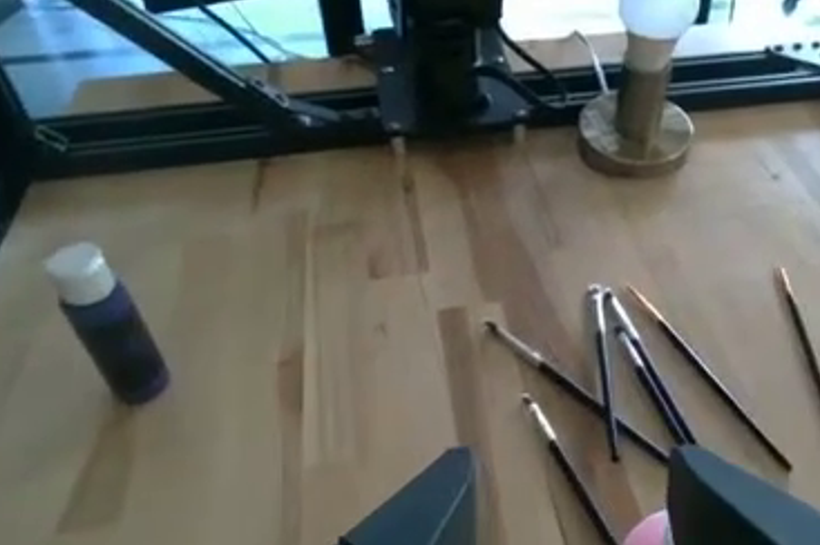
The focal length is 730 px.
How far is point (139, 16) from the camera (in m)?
0.529
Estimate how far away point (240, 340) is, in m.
0.469
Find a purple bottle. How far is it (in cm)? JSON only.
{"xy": [97, 304], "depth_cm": 38.3}
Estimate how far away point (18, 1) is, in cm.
299.8
